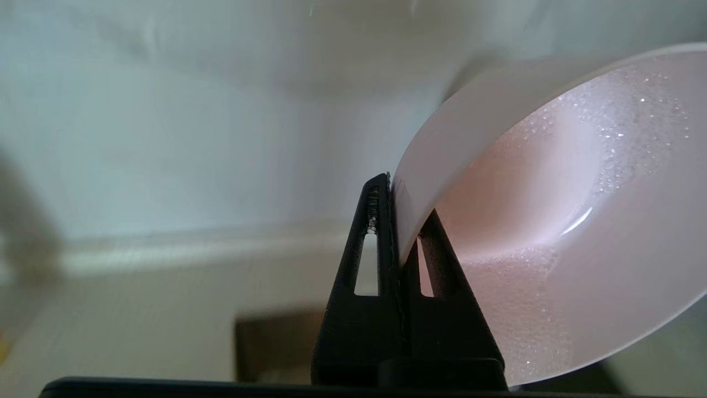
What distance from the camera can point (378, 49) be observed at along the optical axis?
375mm

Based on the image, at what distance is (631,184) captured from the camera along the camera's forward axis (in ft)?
0.507

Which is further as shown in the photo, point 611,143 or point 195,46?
point 195,46

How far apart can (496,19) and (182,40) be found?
1.049ft

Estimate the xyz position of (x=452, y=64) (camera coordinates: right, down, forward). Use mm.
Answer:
(111, -158, 408)

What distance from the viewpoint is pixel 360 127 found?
43.1 cm

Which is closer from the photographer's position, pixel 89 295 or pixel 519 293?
pixel 519 293

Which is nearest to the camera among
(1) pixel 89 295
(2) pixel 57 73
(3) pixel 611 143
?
(3) pixel 611 143

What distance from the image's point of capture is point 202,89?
0.355 meters

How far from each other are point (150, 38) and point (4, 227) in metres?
0.283

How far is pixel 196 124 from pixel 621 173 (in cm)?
36.6

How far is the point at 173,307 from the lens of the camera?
1.442 ft

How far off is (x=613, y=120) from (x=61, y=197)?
1.611 feet

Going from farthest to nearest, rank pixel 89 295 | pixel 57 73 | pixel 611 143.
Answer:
pixel 89 295
pixel 57 73
pixel 611 143

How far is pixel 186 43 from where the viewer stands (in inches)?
12.76

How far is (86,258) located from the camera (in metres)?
0.449

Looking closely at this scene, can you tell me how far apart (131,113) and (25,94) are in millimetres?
81

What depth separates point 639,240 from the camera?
0.156m

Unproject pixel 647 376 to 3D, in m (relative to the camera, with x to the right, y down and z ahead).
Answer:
(0.400, 0.237, 0.487)

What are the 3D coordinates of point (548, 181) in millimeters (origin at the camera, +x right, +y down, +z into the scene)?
(87, -10, 160)

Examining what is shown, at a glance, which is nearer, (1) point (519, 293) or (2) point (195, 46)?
(1) point (519, 293)

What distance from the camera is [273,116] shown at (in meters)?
0.393

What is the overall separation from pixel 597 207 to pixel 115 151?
42.0cm
